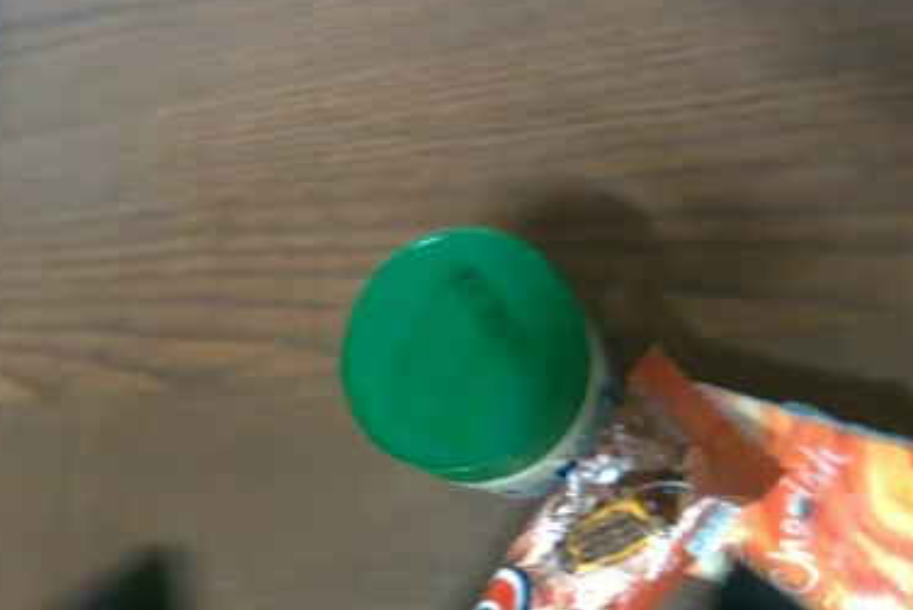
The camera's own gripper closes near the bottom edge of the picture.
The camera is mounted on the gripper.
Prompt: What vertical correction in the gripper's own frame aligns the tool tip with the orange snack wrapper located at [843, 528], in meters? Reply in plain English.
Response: The TCP, moving up or down in the tool frame to center on the orange snack wrapper located at [843, 528], needs to go 0.073 meters down.

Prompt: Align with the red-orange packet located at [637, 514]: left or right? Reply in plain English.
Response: To grasp the red-orange packet located at [637, 514], the jaws have to slide right.

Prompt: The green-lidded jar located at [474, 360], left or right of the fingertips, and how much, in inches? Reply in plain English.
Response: For the fingers to line up with the green-lidded jar located at [474, 360], the hand should shift 0.4 inches right.

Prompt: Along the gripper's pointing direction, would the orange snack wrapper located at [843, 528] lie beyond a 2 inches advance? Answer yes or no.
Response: Yes

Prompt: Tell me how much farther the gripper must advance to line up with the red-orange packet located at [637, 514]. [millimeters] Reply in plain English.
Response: Looking down the gripper's axis, the fingertips are behind the red-orange packet located at [637, 514] by 106 millimeters.

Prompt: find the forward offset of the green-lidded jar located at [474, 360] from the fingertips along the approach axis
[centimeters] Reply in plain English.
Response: Along the tool axis, the green-lidded jar located at [474, 360] sits beyond the tool tip by 10.9 centimeters.

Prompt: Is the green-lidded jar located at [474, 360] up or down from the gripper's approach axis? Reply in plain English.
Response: To aim directly at the green-lidded jar located at [474, 360], the end effector must shift, in its own frame, down.

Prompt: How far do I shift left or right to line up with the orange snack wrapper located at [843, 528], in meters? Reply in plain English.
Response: I need to move sideways to line up with the orange snack wrapper located at [843, 528], and the move is 0.110 meters right.

